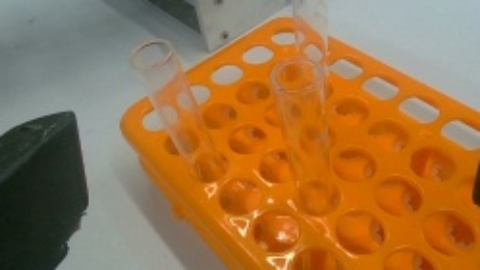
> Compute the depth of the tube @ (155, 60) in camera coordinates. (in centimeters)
~13.6 centimeters
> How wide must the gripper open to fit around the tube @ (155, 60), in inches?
~0.6 inches
